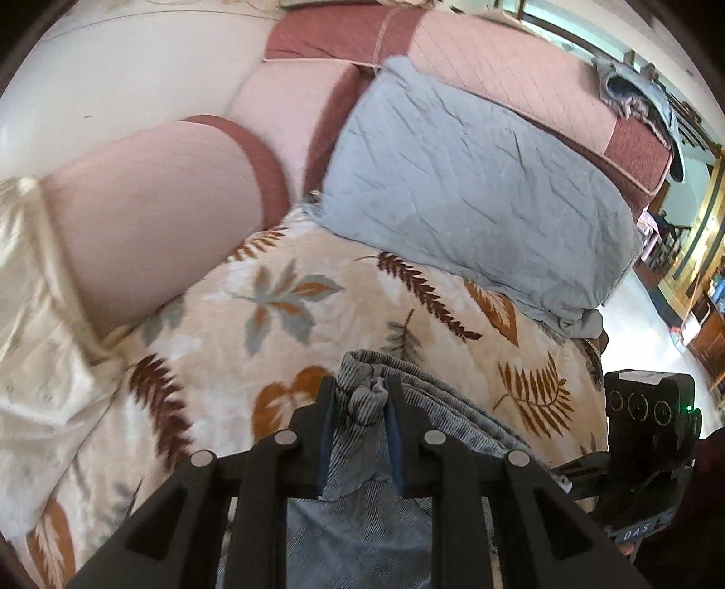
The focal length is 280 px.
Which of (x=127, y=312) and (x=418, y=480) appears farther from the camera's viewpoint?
(x=127, y=312)

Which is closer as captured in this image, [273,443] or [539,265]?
[273,443]

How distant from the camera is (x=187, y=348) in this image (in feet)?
0.94

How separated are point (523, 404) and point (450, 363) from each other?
4.62 inches

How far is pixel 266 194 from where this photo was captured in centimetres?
46.8

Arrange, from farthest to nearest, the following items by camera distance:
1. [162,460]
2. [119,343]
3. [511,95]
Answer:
[511,95] > [119,343] > [162,460]

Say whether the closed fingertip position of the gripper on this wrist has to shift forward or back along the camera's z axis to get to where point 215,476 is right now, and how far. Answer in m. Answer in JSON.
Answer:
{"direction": "back", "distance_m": 0.074}

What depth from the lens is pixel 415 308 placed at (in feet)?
1.31

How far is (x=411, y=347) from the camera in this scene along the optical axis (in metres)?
0.35

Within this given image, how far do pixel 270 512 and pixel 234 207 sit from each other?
1.527 ft

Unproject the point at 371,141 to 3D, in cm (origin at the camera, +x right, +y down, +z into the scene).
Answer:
(2.6, -30.9, 43.9)

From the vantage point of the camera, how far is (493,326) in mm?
398

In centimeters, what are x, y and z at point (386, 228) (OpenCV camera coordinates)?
(5.2, -15.0, 48.4)

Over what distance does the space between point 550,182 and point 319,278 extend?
0.42 meters

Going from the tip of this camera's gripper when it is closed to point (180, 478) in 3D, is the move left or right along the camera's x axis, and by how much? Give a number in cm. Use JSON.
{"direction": "left", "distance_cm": 4.5}

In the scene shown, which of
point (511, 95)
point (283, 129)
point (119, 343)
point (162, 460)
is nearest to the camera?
point (162, 460)

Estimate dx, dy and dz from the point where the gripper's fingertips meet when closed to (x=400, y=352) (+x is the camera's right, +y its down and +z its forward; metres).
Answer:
(0.053, 0.016, 0.205)

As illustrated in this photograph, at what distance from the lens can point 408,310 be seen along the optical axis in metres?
0.40

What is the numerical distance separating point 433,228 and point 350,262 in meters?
0.16

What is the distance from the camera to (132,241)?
269 mm

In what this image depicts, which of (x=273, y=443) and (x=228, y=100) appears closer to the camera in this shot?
(x=273, y=443)

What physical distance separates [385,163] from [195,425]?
0.48 meters

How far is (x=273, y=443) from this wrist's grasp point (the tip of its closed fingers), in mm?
65

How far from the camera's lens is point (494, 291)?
1.515 feet

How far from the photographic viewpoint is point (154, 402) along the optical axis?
228 mm

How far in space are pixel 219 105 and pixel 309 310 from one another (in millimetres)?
613

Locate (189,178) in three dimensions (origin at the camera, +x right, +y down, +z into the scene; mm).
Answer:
(-256, -202, 332)
